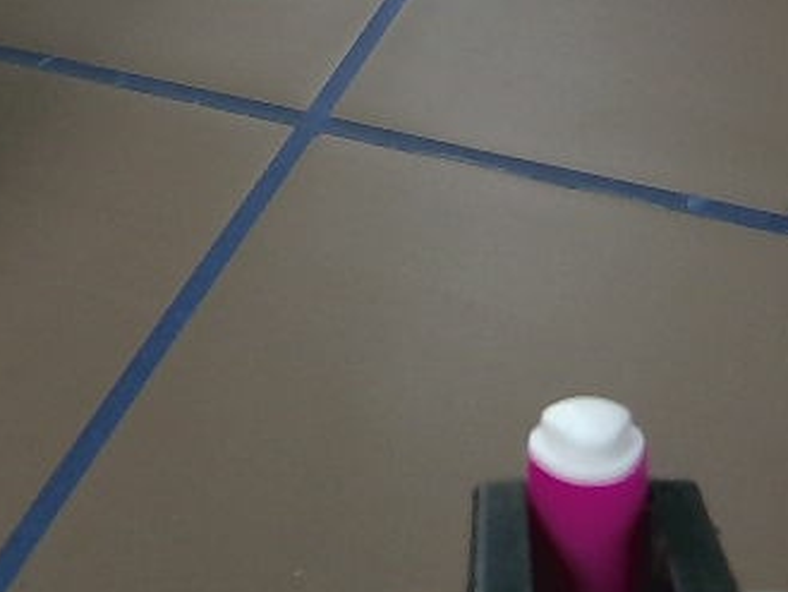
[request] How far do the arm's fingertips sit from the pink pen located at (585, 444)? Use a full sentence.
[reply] The separation between the fingertips and the pink pen located at (585, 444) measures 28 mm.
